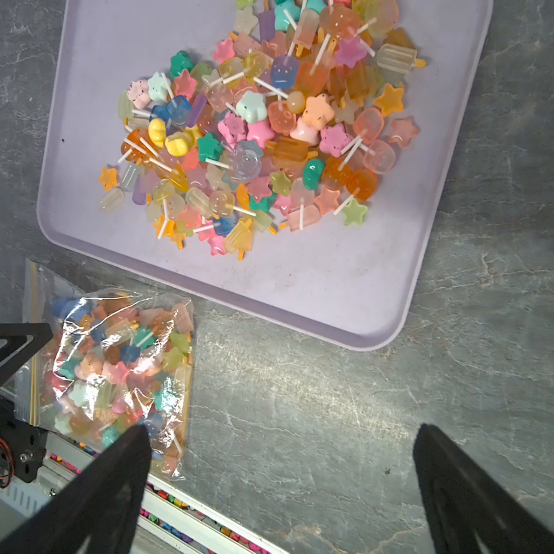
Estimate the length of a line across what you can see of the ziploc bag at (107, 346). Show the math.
True size: about 16.3 cm
Opposite edges: (84, 445), (121, 289)
Apparent size = sqrt((121 - 84)^2 + (445 - 289)^2) = 160 px
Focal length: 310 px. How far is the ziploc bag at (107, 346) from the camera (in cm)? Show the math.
Depth = focal length * true size / apparent size = 310 * 16.3 / 160 = 31.6 cm
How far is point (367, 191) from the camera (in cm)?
24.4
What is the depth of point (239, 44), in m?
0.271
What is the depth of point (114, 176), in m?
0.313
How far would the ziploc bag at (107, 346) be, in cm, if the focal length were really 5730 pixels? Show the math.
Depth = focal length * true size / apparent size = 5730 * 16.3 / 160 = 583.7 cm
